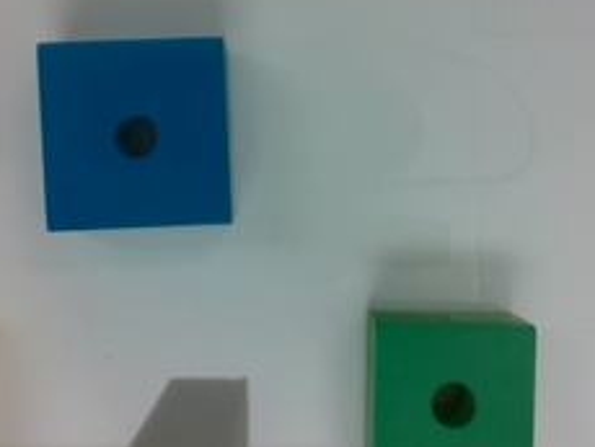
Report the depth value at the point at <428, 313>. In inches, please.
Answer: 12.5 inches
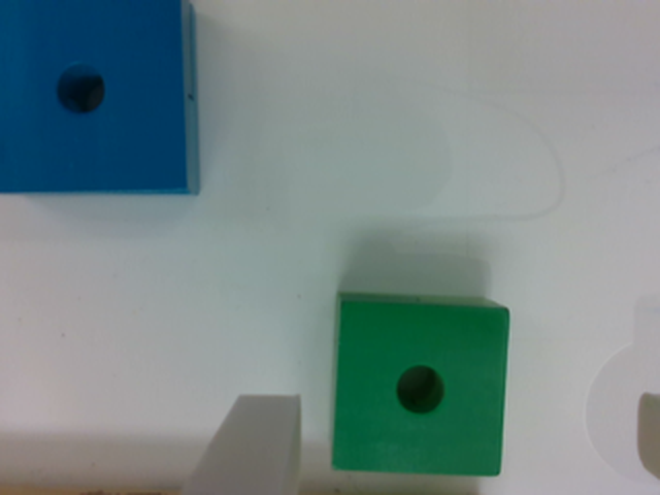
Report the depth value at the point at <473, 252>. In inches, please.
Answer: 9.8 inches
